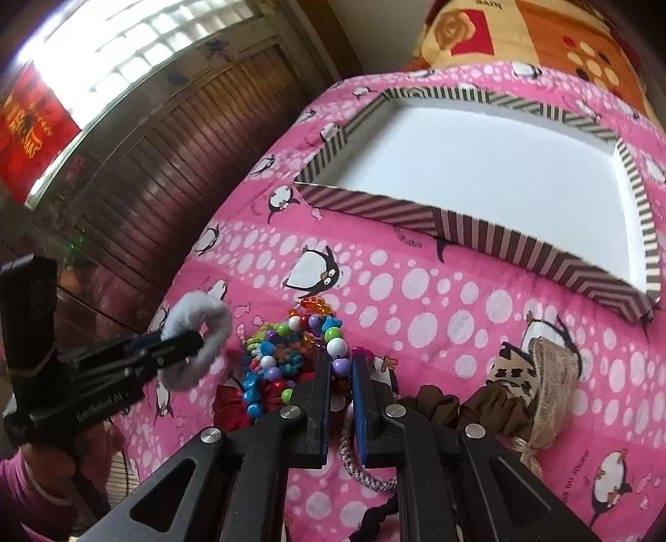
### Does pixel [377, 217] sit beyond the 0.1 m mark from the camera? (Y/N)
Y

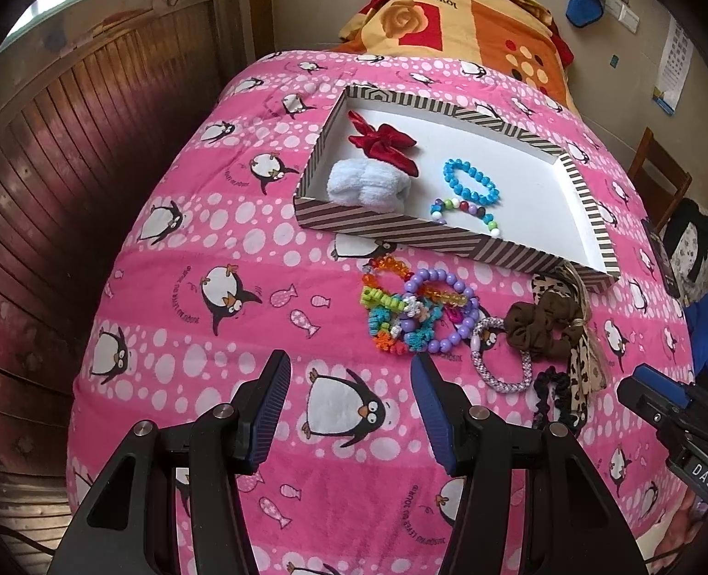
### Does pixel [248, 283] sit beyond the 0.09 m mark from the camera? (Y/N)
Y

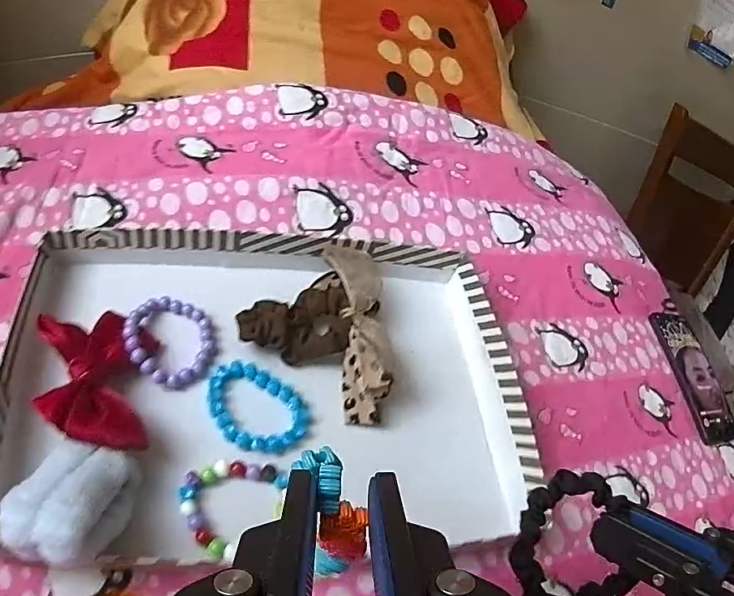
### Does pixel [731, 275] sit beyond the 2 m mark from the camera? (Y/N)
N

